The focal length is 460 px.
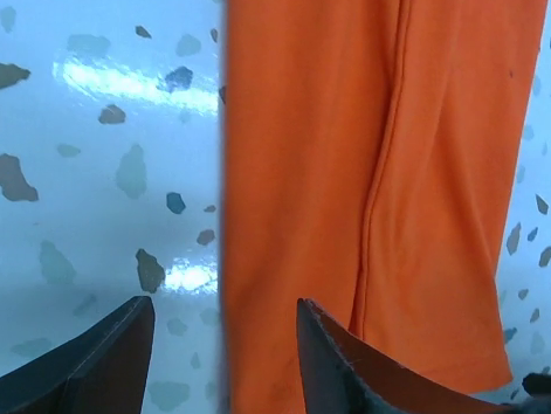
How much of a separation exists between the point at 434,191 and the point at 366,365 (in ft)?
0.59

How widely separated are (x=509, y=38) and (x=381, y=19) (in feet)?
0.31

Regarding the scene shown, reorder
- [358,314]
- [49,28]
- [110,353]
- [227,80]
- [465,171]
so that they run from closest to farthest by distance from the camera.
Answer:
[110,353] → [49,28] → [227,80] → [358,314] → [465,171]

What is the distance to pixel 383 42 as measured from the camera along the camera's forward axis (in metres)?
0.22

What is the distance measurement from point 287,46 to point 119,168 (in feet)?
0.29

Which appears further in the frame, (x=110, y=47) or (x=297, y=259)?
(x=297, y=259)

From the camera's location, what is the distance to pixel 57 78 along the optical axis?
0.16 m

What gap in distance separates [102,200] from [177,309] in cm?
5.7

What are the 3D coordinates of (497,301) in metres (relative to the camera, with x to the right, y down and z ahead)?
(0.134, 0.057, 0.279)

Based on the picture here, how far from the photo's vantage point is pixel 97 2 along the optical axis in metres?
0.17

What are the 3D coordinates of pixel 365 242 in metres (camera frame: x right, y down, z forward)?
(0.043, 0.018, 0.224)

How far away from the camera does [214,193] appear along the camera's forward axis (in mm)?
197

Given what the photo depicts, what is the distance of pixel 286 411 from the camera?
8.26 inches

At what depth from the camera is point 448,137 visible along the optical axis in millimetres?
247

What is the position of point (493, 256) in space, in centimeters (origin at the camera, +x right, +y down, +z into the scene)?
(13.2, 3.0, 28.2)

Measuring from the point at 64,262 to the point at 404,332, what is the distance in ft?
0.57

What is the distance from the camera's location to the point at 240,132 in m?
0.20

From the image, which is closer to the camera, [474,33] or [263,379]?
[263,379]

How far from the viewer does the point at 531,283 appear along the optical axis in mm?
316

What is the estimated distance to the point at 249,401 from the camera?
0.663 ft

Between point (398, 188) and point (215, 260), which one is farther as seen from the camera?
point (398, 188)

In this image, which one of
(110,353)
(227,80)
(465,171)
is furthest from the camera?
(465,171)

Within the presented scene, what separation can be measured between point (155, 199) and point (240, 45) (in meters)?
0.07
